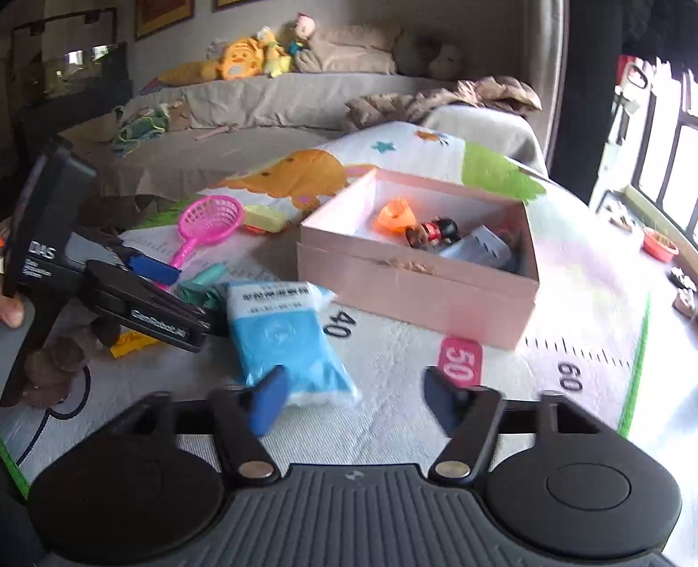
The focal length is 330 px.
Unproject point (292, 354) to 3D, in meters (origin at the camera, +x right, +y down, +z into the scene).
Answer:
(-0.034, 0.043, 0.199)

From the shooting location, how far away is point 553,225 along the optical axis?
0.41 metres

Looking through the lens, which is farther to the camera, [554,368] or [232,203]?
[232,203]

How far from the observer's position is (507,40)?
3.460 ft

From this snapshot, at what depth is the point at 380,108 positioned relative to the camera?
102.6 cm

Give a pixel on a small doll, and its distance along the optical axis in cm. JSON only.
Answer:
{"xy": [432, 232], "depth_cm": 37.3}

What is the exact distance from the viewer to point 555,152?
98.1cm

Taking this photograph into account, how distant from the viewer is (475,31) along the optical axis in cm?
109.1

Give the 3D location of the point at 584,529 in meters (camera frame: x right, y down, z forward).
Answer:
(0.037, 0.039, 0.032)

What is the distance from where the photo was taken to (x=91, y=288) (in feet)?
0.47

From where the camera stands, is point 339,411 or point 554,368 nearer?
point 339,411

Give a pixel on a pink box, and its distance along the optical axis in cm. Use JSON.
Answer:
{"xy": [417, 277], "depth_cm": 25.1}

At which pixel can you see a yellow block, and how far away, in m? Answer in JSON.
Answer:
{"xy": [132, 341], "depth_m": 0.234}

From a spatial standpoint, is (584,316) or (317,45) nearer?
(584,316)

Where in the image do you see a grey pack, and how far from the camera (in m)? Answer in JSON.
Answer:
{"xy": [477, 248], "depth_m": 0.321}

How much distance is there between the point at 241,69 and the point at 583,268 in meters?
1.83

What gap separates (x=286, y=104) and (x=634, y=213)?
3.16 metres

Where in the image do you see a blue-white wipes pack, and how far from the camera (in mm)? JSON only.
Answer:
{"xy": [283, 335], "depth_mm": 207}

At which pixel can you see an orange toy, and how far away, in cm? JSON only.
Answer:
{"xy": [396, 216], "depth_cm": 40.4}

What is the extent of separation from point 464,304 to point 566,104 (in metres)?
1.10

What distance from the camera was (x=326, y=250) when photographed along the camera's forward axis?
27.3cm

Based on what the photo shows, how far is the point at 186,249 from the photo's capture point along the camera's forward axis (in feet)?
1.11

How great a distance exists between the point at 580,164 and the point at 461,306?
1.20 m
